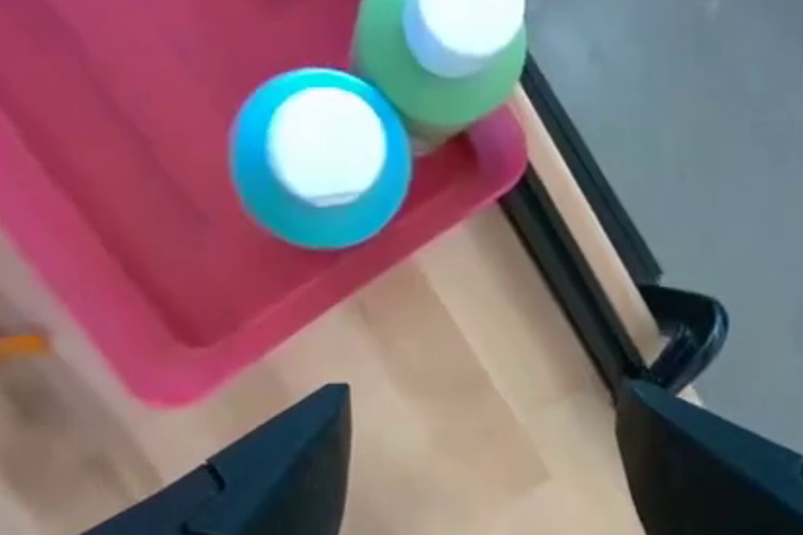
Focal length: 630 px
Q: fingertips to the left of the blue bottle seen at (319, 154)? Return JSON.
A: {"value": false}
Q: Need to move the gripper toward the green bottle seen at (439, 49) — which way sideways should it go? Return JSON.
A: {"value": "left"}
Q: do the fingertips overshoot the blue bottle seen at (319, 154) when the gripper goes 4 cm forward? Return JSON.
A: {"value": false}
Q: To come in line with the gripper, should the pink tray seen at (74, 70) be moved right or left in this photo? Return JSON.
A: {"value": "right"}
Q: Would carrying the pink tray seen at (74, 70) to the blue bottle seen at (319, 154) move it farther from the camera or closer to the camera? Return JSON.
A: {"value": "closer"}
